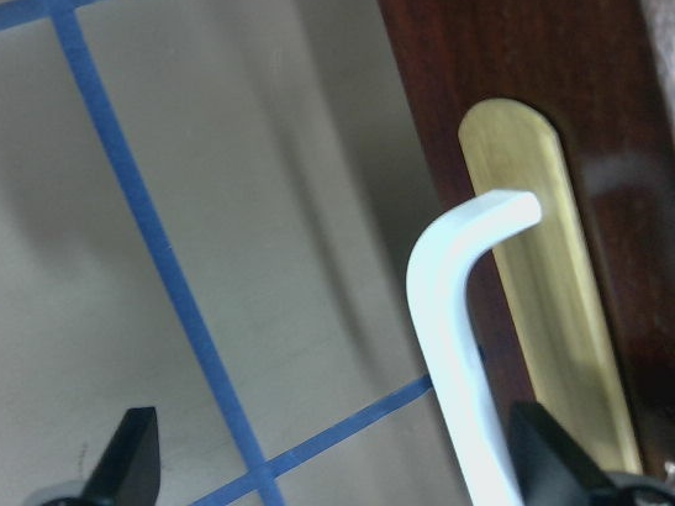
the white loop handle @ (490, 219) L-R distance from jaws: Right: 38 millimeters.
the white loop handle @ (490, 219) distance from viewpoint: 138 millimeters.
